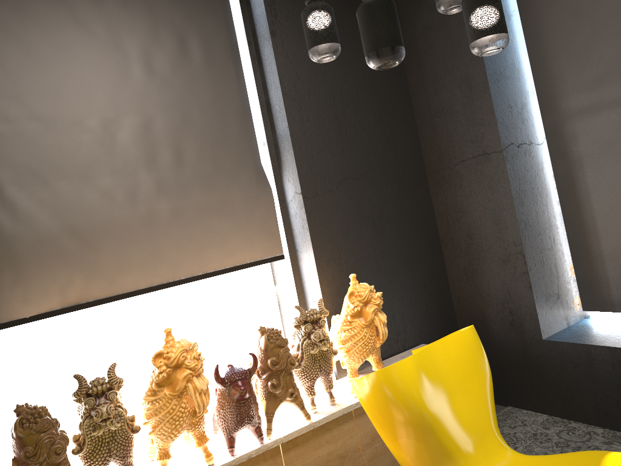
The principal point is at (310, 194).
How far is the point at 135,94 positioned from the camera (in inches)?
122

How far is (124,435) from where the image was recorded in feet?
7.39

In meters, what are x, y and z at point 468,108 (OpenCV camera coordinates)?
(1.05, -0.57, 3.56)

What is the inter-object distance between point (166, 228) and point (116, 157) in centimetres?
48

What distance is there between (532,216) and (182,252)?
7.24 feet

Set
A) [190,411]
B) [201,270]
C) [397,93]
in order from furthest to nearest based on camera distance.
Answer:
[397,93] → [201,270] → [190,411]

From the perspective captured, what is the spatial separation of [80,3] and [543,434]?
3.64m

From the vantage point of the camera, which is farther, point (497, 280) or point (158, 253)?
point (497, 280)

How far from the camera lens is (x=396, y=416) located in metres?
2.22

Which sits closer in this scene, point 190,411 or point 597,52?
point 190,411

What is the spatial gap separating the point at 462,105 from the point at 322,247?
1.35 m

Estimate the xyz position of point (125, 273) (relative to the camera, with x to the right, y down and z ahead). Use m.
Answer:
(-1.01, 0.44, 2.92)

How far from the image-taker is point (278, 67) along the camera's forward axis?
3.38 meters

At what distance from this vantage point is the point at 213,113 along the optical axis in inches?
132

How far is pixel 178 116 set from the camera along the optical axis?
3.21 m

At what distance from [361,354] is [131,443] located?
1.22 metres

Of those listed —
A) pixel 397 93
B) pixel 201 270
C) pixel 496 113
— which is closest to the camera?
pixel 201 270

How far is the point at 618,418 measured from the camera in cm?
302

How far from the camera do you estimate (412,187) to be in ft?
12.7

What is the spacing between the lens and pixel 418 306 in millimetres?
3741

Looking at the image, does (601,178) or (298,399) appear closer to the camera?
(298,399)

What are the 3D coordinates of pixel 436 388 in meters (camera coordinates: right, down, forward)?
(0.54, 0.83, 2.29)

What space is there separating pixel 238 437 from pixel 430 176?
2210 millimetres
